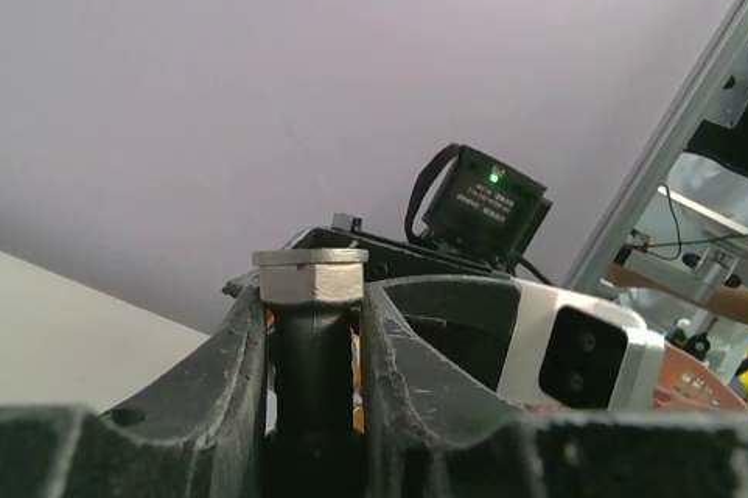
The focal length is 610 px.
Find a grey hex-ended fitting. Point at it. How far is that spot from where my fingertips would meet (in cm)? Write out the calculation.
Where the fingertips would meet: at (317, 301), depth ≈ 14.9 cm
Grey hex-ended fitting: at (324, 274), depth ≈ 12.6 cm
Ahead = object depth − fingertip depth = 12.6 − 14.9 = -2.3 cm
Right of the fingertips ≈ 0.2 cm
Down from the fingertips ≈ -0.8 cm
Straight-line distance = √(ahead² + right² + down²) = √((-2.3)² + 0.2² + (-0.8)²) = 2.4 cm
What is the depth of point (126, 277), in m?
0.875
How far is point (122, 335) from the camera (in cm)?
75.4
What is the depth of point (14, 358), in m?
0.643
